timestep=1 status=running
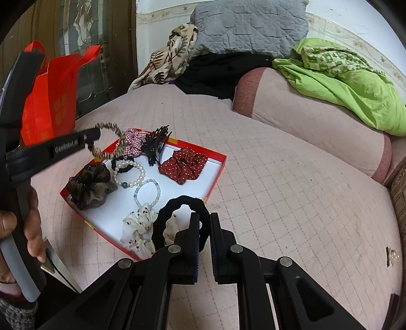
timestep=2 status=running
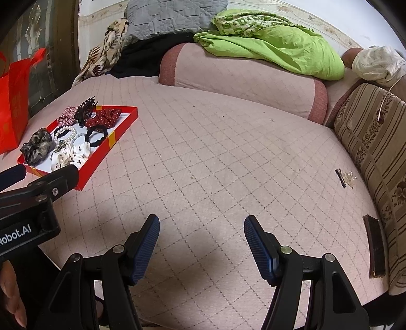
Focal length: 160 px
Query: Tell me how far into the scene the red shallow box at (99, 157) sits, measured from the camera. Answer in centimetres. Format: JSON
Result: {"value_cm": 25.4}
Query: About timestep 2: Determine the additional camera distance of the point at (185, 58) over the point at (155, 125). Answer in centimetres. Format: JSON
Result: {"value_cm": 21.4}
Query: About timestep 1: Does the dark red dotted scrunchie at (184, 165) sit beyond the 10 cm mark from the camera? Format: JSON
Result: {"value": true}
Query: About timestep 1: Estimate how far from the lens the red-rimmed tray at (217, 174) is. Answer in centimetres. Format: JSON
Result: {"value_cm": 32.7}
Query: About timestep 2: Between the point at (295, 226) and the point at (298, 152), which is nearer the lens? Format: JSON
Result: {"value": "point at (295, 226)"}
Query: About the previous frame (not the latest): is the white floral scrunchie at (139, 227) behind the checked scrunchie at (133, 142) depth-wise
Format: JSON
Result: {"value": false}
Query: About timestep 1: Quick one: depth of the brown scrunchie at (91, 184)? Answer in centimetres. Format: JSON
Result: {"value_cm": 23.8}
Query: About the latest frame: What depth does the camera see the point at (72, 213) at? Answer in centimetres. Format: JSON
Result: {"value_cm": 17.7}
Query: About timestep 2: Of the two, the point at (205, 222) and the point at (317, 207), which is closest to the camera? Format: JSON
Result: {"value": "point at (205, 222)"}
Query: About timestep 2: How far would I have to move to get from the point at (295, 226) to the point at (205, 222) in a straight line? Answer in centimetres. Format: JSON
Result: {"value_cm": 14.8}
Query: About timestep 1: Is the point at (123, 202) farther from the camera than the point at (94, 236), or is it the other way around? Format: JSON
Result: {"value": "point at (123, 202)"}
